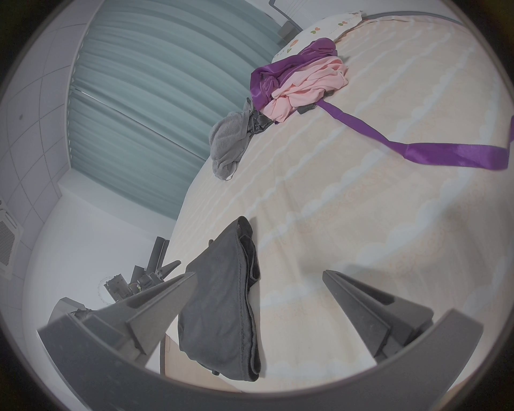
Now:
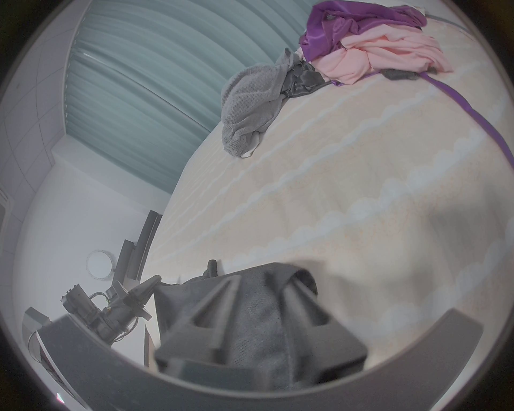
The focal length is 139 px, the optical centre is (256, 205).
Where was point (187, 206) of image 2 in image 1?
[193, 220]
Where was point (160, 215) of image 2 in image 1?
[167, 239]
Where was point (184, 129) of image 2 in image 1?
[182, 159]
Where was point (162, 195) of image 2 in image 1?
[166, 221]
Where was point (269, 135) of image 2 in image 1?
[241, 163]
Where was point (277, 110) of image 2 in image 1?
[246, 145]
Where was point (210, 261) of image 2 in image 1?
[210, 240]
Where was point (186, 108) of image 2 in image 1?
[183, 141]
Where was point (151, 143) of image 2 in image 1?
[153, 174]
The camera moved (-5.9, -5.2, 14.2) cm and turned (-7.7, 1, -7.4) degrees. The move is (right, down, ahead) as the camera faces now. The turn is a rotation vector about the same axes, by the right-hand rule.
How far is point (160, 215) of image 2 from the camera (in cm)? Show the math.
In image 1: (167, 239)
Lens distortion: too large to triangulate
Depth by eye ≈ 218.1 cm
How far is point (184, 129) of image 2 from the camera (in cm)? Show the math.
In image 1: (182, 159)
Lens distortion: too large to triangulate
Depth by eye ≈ 139.1 cm
